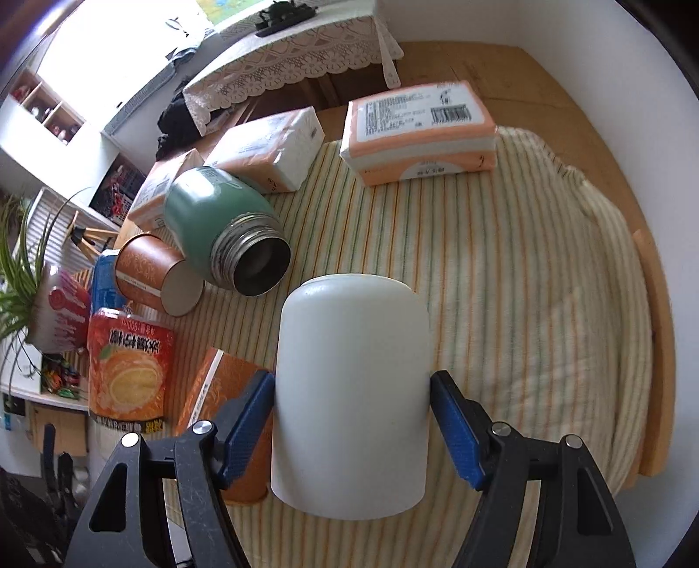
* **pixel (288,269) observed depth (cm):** 21
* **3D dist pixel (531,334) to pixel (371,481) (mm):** 127
